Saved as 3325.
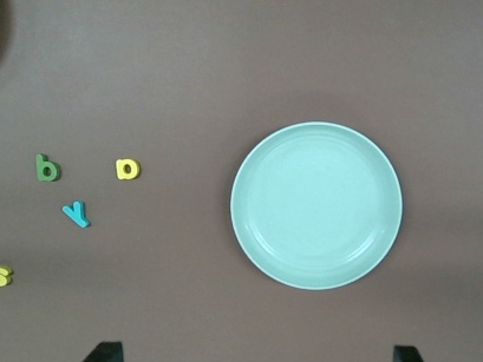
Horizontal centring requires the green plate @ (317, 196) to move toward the left.
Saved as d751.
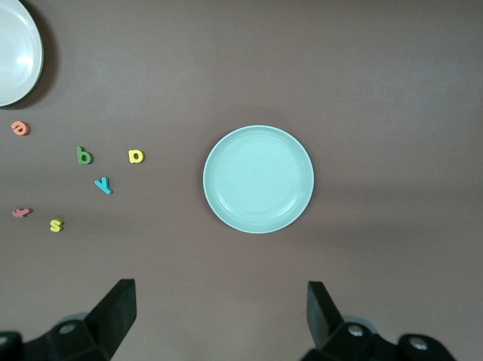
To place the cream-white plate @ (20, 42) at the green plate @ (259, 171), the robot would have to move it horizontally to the right in the image.
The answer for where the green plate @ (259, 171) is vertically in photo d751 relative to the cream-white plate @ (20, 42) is down.
